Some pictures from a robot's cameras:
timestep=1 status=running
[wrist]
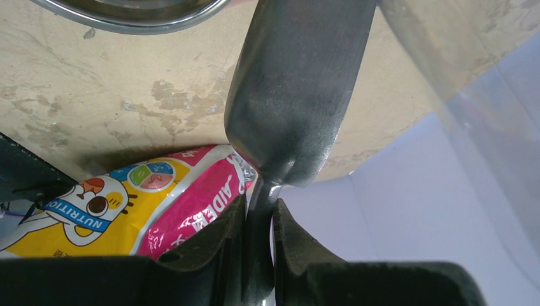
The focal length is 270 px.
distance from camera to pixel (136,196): 0.360 meters
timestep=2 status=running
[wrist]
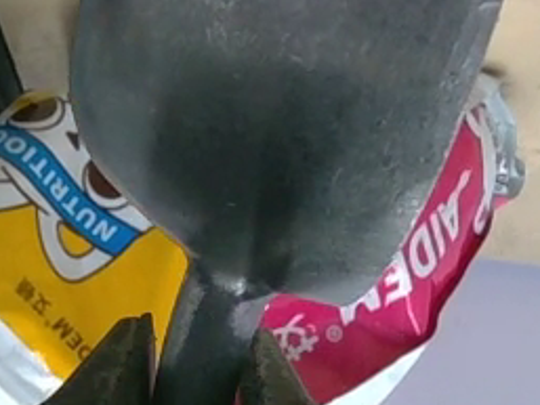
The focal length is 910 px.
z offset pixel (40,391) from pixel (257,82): 0.244 meters
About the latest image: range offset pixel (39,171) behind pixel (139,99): 0.253 meters
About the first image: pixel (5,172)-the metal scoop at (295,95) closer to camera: the metal scoop at (295,95)
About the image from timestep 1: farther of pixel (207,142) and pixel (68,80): pixel (207,142)
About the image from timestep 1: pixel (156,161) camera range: 0.403 meters
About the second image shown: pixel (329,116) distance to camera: 0.105 meters
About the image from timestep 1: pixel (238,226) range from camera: 0.103 meters
